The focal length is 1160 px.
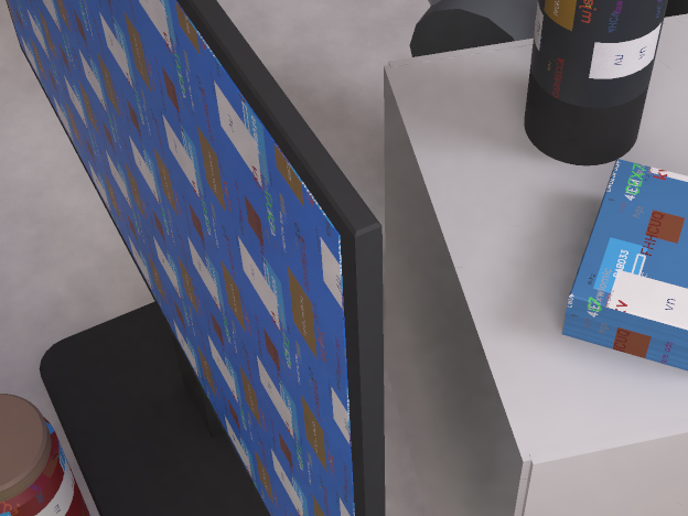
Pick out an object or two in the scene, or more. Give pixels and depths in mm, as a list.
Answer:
- monitor (212, 262): 496 mm
- jar (11, 491): 661 mm
- box (664, 268): 506 mm

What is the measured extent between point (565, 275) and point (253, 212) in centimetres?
20.6

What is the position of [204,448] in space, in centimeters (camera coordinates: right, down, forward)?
(-9.8, 13.4, 81.9)

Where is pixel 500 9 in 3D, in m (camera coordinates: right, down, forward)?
(0.107, -0.171, 0.791)

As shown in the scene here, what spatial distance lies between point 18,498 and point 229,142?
14.54 inches

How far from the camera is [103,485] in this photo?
2.634 feet

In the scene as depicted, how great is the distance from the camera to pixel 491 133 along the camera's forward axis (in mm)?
606

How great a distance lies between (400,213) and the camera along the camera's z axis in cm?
67.6

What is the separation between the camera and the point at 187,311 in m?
0.619

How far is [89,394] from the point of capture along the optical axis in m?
0.852

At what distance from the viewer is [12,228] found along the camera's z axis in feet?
3.192

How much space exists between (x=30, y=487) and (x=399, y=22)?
2.072 feet

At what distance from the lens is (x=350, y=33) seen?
112.4 cm

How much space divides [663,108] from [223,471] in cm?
39.2

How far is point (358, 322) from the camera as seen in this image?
0.325 meters

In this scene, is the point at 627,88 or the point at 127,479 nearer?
the point at 627,88
